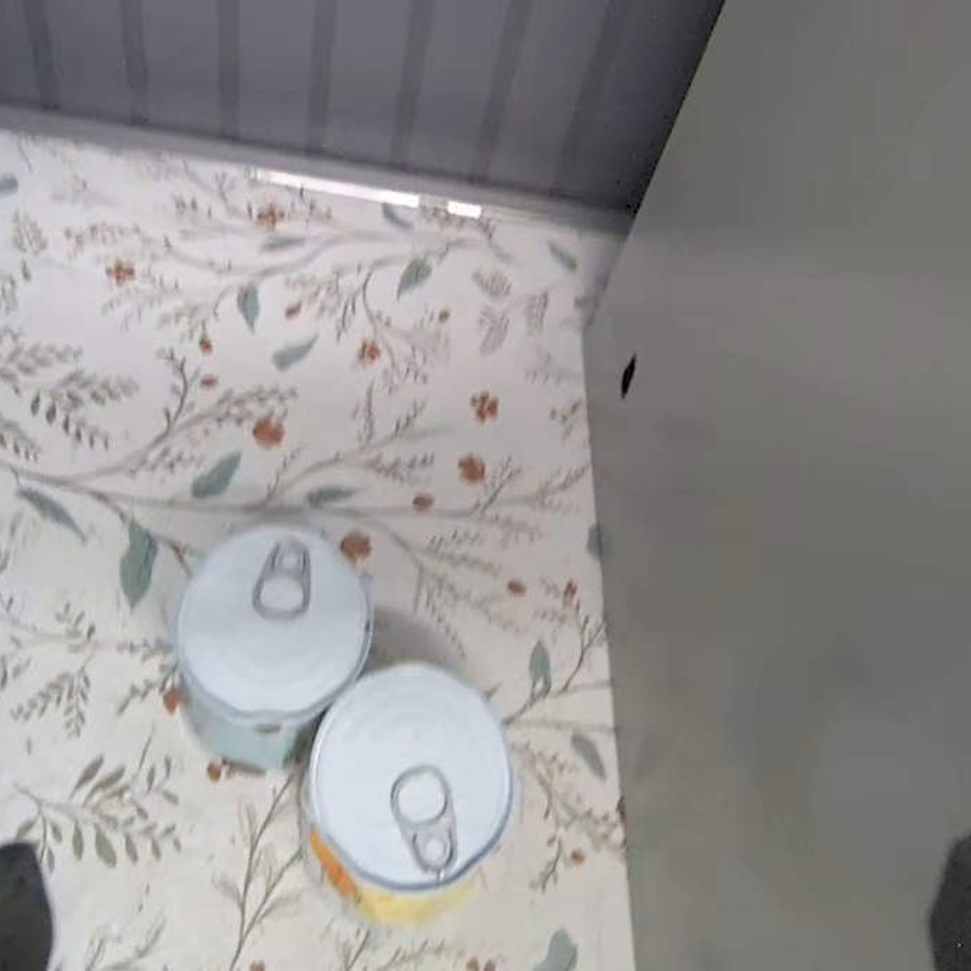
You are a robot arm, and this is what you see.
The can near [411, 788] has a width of 0.07 metres.
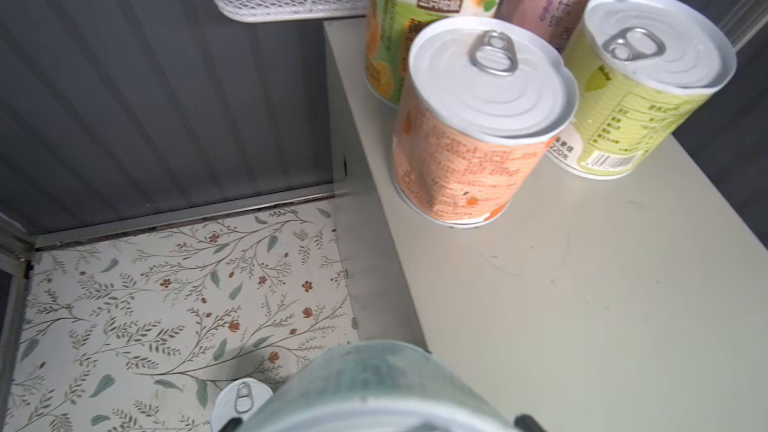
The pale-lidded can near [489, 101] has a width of 0.07 metres.
